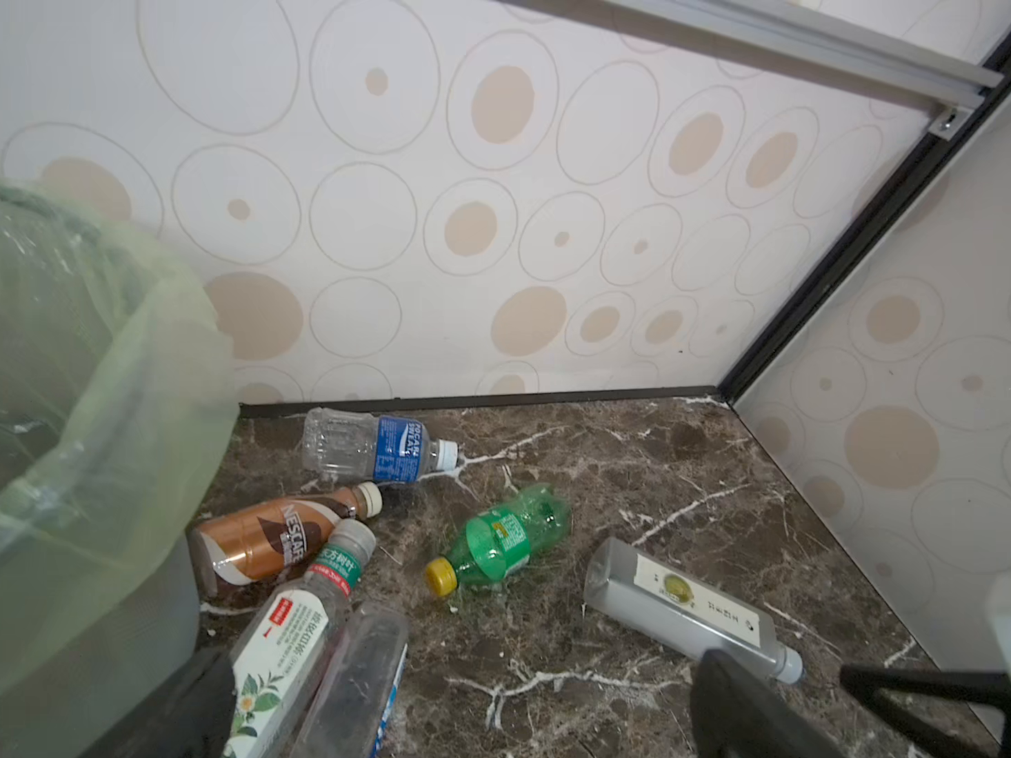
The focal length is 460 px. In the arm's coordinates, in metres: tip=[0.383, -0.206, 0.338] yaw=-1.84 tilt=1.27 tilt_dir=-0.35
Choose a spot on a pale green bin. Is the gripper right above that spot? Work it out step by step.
Pale green bin: at (18, 430)
Where the gripper would land: below the picture
Offset right in the picture ≈ -0.264 m
Offset up in the picture ≈ 0.194 m
Picture right, in the arm's axes = (cos(yaw), sin(yaw)) = (cos(-1.84), sin(-1.84)) = (-0.266, -0.964)
Picture up, in the arm's axes = (-sin(yaw), cos(yaw)) = (0.964, -0.266)
Move = offset right · picture right + offset up · picture up = -0.264 · (-0.266, -0.964) + 0.194 · (0.964, -0.266) = (0.257, 0.203) m
New position = tip + move = (0.383, -0.206) + (0.257, 0.203) = (0.640, -0.003) m
Length of the move = √(0.257² + 0.203²) = 0.328 m
Lined up (within 0.02 m)? 0.328 ≥ 0.02, so no
